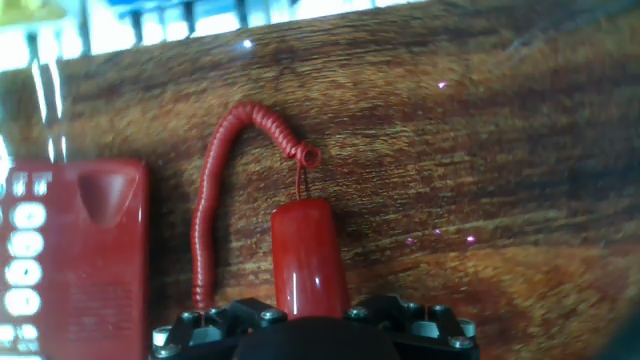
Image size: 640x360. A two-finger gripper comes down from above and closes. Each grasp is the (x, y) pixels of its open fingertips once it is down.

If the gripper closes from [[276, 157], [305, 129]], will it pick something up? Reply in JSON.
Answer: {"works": true}

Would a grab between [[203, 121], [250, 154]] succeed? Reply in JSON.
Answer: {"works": true}

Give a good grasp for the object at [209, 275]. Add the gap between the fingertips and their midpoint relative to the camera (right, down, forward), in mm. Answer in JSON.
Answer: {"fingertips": [[196, 148], [244, 156]], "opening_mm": 36, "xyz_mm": [-76, -17, 337]}

